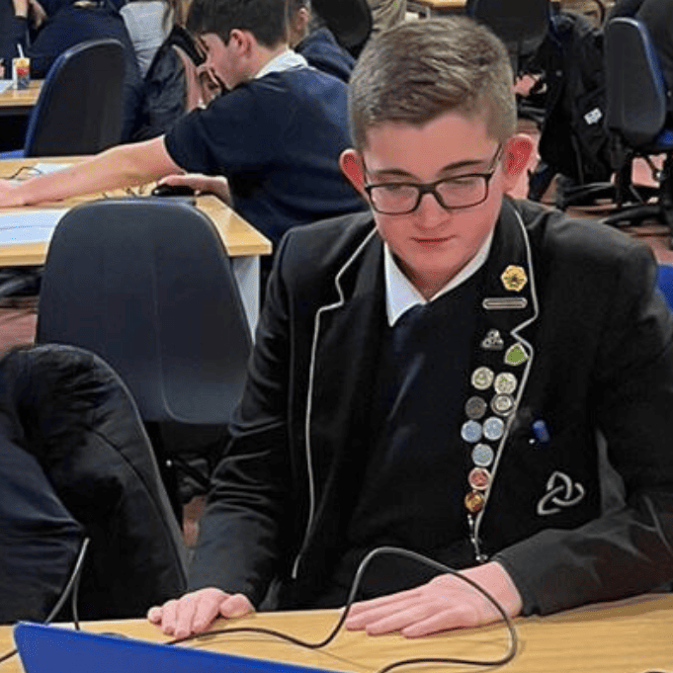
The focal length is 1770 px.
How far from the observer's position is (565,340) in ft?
6.50

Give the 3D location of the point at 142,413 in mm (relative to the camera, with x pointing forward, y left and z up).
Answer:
(3432, 374, -149)

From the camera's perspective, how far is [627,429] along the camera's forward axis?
6.33 ft

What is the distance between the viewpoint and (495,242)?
6.60 ft

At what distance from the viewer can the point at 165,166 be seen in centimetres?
410

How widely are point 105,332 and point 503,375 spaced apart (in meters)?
1.55

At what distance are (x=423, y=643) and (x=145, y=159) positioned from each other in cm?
258

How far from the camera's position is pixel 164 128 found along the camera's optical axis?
6.63 metres

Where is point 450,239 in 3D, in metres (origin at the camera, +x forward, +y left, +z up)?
(1.94, -0.12, 0.11)

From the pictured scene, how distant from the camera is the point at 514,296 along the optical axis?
6.56 ft

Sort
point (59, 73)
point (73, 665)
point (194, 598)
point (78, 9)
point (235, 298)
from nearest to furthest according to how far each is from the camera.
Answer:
point (73, 665) < point (194, 598) < point (235, 298) < point (59, 73) < point (78, 9)

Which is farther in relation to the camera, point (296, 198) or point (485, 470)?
point (296, 198)

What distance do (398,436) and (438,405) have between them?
0.06m

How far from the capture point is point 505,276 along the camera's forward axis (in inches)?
78.7

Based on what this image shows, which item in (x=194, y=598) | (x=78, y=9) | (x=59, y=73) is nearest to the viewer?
(x=194, y=598)

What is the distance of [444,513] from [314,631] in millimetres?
338

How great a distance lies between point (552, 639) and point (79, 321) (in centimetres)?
187

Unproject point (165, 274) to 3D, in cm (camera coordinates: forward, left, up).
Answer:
(336, 32, 12)

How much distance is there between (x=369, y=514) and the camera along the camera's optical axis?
6.71 ft

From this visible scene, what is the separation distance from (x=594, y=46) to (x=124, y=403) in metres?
5.98

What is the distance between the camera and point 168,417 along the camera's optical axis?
3.46 meters

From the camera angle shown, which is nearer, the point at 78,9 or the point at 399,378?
the point at 399,378

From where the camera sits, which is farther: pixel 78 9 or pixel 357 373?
pixel 78 9
